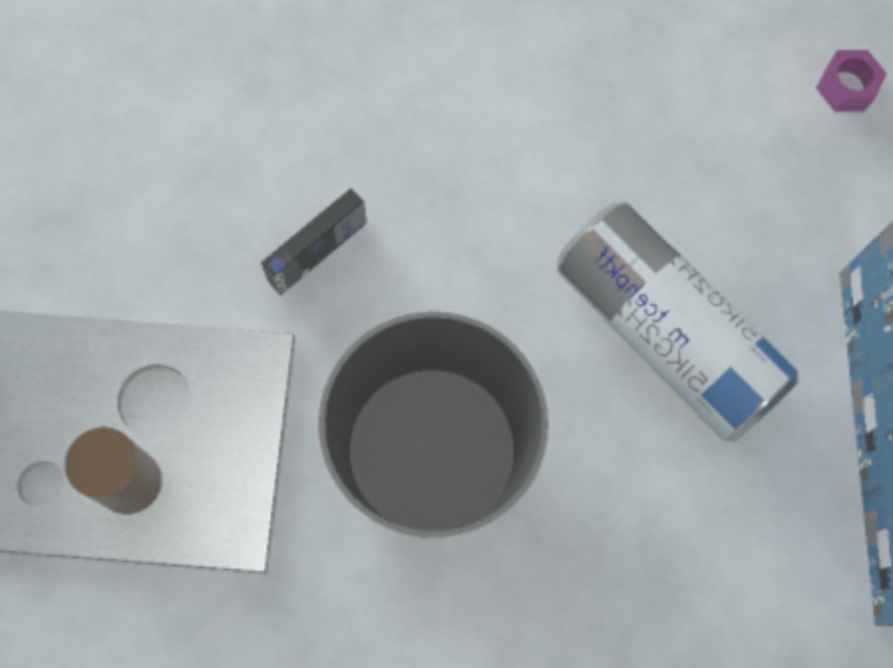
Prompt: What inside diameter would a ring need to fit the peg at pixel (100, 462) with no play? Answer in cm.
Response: approximately 3cm

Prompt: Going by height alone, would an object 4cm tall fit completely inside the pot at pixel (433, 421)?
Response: yep

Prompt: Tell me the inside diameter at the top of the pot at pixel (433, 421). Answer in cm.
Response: approximately 10cm

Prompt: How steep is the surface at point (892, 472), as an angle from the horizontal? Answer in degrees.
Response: approximately 90 degrees

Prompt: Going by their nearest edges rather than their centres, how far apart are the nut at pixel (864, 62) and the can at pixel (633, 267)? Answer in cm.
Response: approximately 15cm

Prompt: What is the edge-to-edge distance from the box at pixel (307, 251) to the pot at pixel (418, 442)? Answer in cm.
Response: approximately 7cm

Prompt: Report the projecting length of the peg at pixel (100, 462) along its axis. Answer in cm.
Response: approximately 6cm

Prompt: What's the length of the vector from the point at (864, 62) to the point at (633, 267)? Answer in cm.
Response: approximately 21cm

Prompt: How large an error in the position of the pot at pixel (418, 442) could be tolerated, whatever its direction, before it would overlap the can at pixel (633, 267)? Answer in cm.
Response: approximately 6cm

